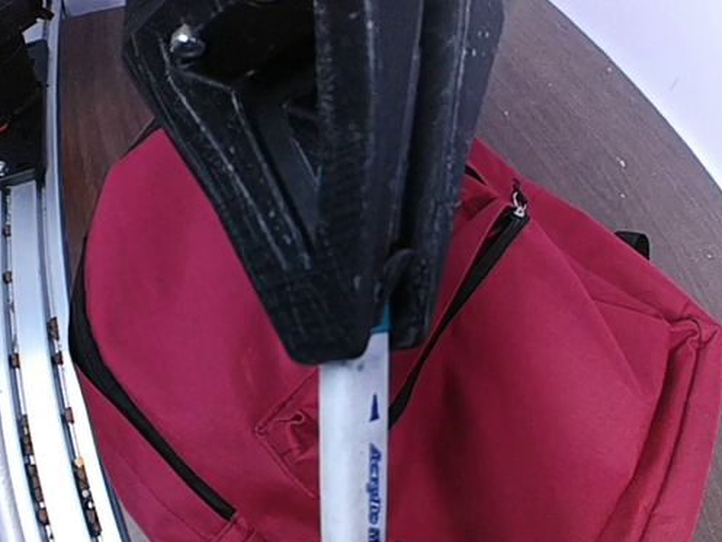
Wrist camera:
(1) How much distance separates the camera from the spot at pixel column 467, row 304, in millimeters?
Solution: From the viewpoint of this photo, the spot at pixel column 467, row 304 is 269 millimeters away.
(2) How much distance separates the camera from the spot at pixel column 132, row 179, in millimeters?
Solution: From the viewpoint of this photo, the spot at pixel column 132, row 179 is 248 millimeters away.
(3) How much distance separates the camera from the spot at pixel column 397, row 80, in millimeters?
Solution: From the viewpoint of this photo, the spot at pixel column 397, row 80 is 67 millimeters away.
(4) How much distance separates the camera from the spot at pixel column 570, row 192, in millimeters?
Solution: From the viewpoint of this photo, the spot at pixel column 570, row 192 is 427 millimeters away.
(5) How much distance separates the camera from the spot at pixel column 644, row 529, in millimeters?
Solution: From the viewpoint of this photo, the spot at pixel column 644, row 529 is 221 millimeters away.
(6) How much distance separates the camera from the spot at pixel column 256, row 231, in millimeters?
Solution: From the viewpoint of this photo, the spot at pixel column 256, row 231 is 80 millimeters away.
